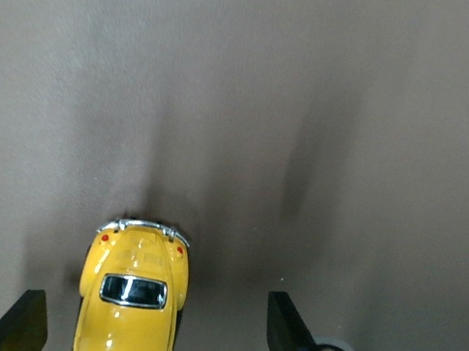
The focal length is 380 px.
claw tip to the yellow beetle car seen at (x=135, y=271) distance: 1.2 inches
